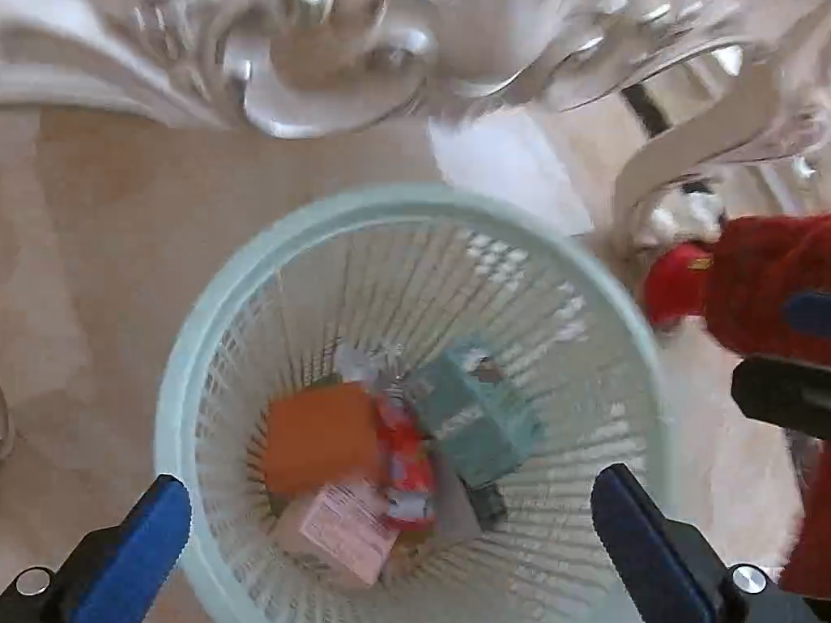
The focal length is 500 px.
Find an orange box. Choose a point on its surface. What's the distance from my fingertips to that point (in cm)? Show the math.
Where the fingertips would meet: pixel (387, 475), depth ≈ 13.1 cm
Orange box: pixel (319, 437), depth ≈ 29.4 cm
Forward = object depth − fingertip depth = 29.4 − 13.1 = 16.3 cm
Right of the fingertips ≈ -4.1 cm
Down from the fingertips ≈ 2.1 cm
Distance = √(forward² + right² + down²) = √(16.3² + (-4.1)² + 2.1²) = 16.9 cm
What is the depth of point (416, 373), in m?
0.307
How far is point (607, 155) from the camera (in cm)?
62.7
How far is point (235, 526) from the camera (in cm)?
21.5
